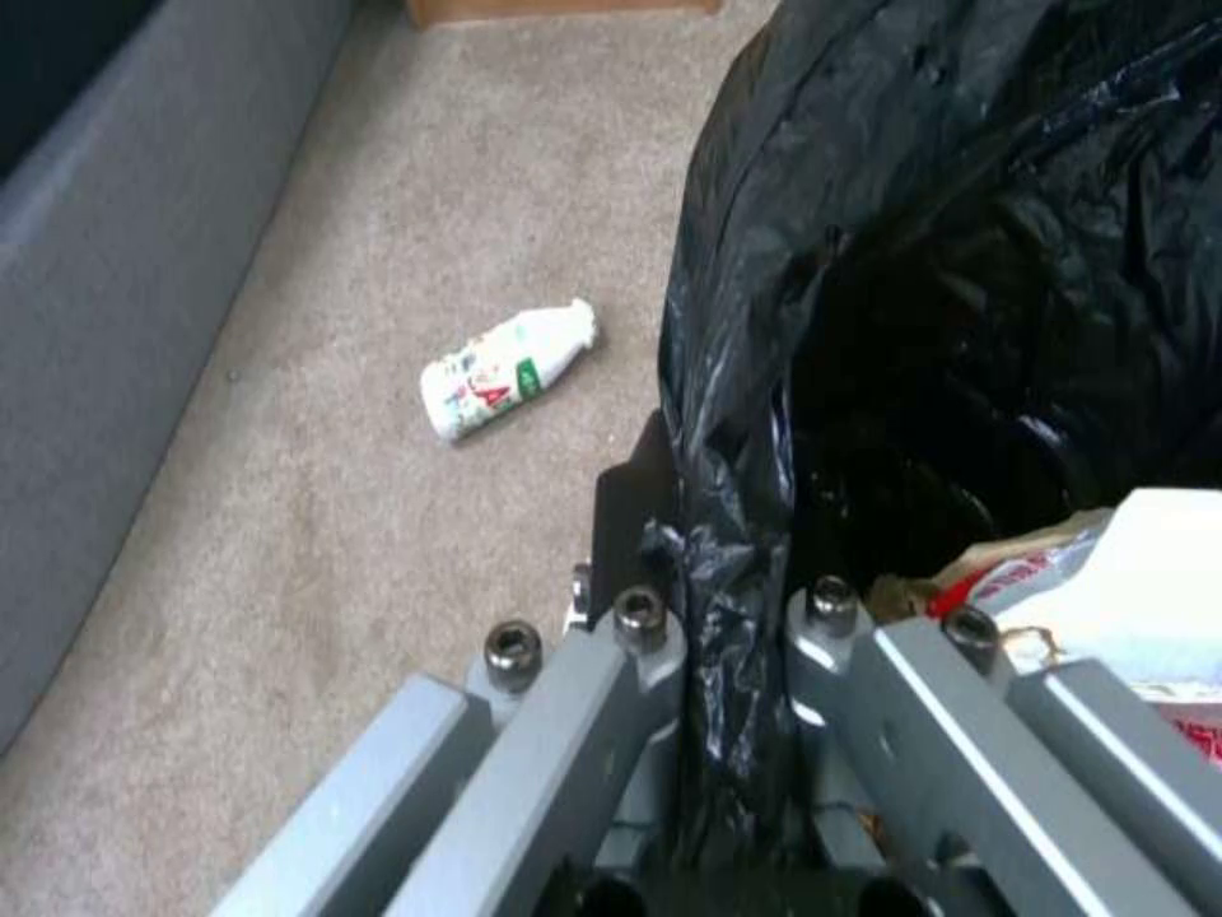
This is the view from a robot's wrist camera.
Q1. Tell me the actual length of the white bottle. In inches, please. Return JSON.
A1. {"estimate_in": 5.6}

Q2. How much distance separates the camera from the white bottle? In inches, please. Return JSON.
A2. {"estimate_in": 19.4}

